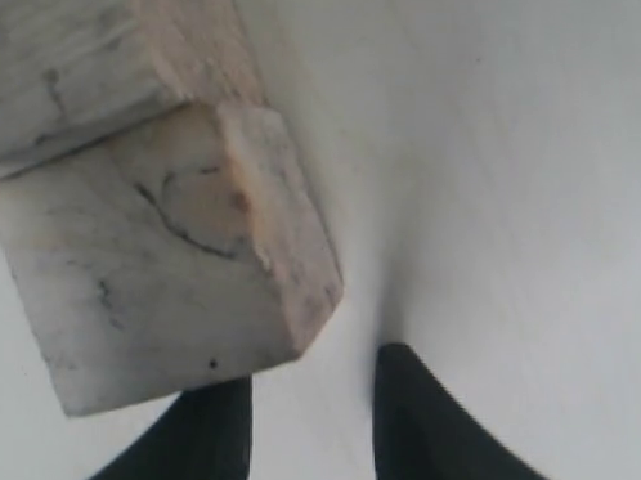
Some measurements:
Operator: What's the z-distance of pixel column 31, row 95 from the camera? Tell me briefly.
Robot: 7.8 cm from the camera.
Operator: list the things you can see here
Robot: two pale marked blocks, two black gripper fingers and a plain whitish surface.
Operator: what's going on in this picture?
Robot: two worn, pale blocks with dark marks sit side by side at the upper left over a plain whitish surface, with two dark gripper fingertips poking in from the bottom.
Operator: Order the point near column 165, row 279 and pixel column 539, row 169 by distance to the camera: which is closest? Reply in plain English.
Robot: The point near column 165, row 279, by the look of it.
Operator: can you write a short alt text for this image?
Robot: blurry close-up of scuffed, pale blocks above two black gripper fingers on a whitish surface.
